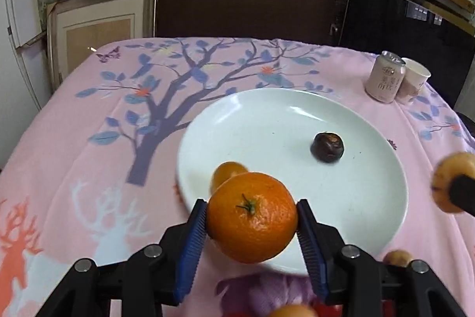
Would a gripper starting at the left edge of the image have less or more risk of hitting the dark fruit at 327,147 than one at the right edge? less
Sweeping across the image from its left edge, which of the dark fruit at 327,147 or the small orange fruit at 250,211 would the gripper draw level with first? the small orange fruit
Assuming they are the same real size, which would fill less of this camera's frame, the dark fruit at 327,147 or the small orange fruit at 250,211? the dark fruit
